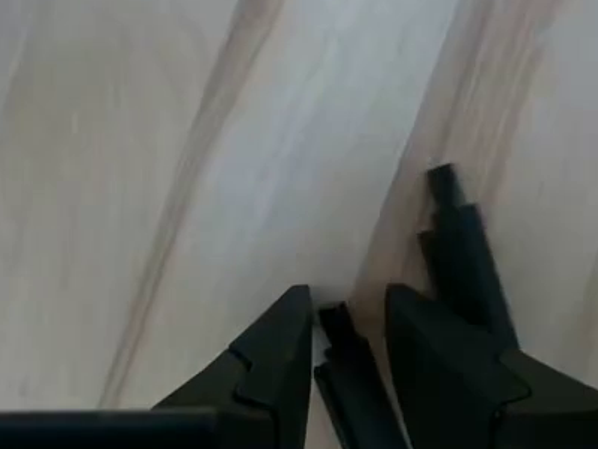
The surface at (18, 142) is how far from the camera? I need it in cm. 10.3 centimetres
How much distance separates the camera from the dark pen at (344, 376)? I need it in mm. 94 millimetres
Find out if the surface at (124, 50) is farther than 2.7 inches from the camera yes
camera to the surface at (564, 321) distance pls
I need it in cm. 9.3 centimetres
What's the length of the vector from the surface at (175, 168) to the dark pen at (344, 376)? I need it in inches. 2.1 inches
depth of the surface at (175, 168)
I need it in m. 0.100 metres
